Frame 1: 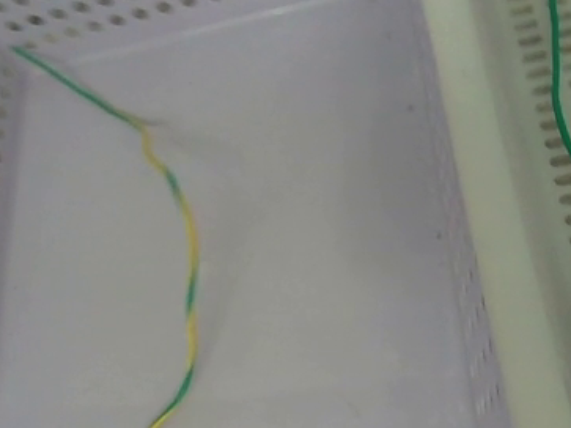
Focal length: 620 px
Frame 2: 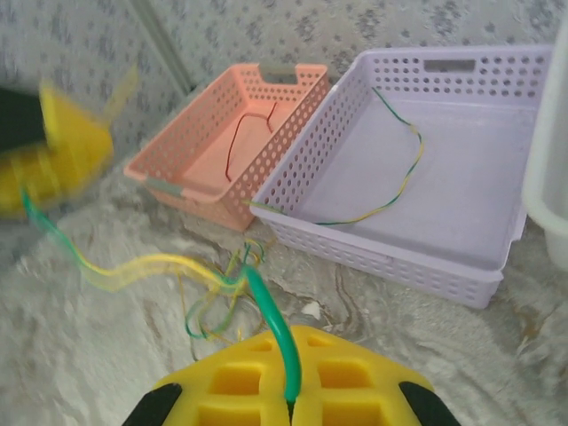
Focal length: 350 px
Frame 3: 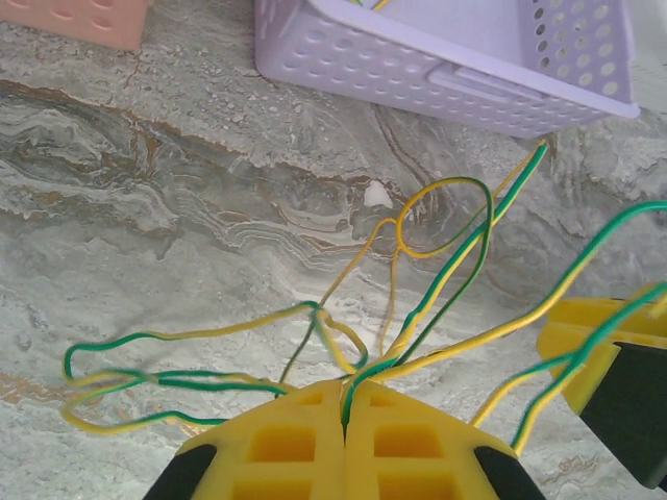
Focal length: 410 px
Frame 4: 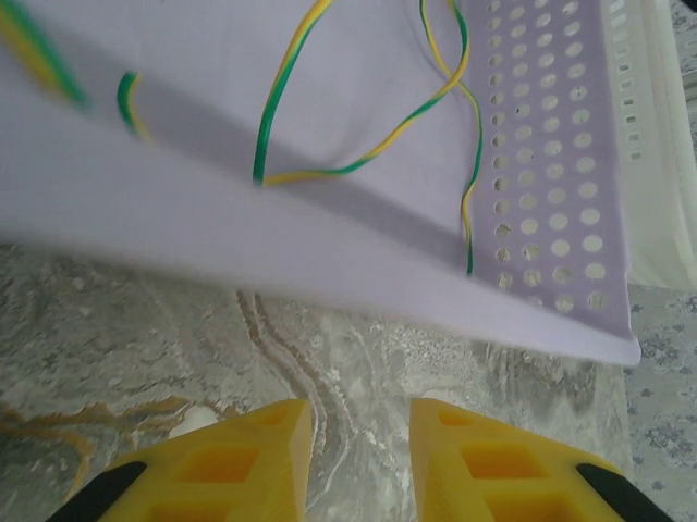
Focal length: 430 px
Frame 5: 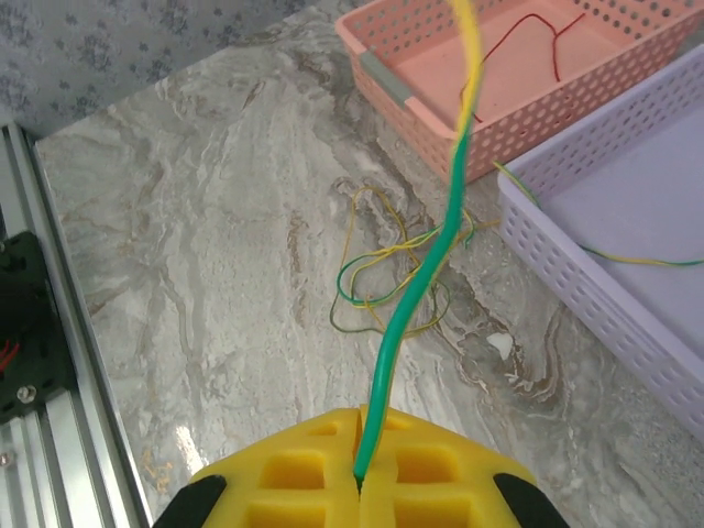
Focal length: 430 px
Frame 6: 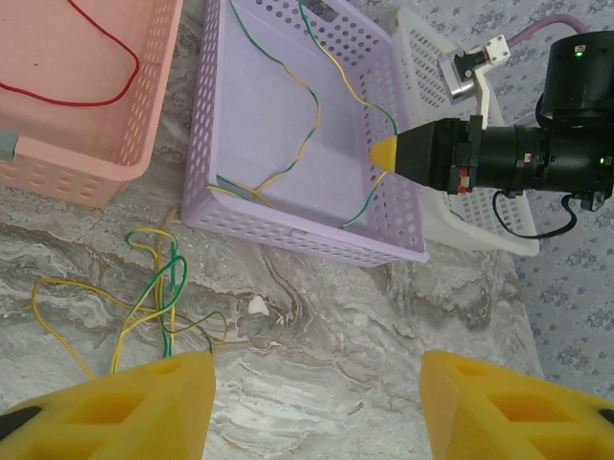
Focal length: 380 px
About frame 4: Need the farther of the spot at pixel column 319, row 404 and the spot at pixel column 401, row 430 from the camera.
the spot at pixel column 401, row 430
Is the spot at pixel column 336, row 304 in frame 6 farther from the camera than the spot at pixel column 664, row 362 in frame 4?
no
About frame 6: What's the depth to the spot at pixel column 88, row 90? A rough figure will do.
31 cm
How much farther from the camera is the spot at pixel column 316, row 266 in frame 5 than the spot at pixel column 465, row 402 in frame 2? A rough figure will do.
11 cm
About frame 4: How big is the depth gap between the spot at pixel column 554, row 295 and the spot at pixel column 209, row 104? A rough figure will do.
8 cm
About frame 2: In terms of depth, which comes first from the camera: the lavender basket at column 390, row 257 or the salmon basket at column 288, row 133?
the lavender basket
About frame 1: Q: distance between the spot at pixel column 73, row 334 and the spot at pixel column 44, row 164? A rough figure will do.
11 cm
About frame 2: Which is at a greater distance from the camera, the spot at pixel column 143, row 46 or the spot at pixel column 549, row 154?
the spot at pixel column 143, row 46
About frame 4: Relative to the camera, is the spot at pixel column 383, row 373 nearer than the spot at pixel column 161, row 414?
no
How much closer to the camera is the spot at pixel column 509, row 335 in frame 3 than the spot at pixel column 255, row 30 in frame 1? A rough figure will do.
6 cm
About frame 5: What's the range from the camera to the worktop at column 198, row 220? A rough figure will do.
44 cm
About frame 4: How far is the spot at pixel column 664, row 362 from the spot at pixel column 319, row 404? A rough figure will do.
61 cm
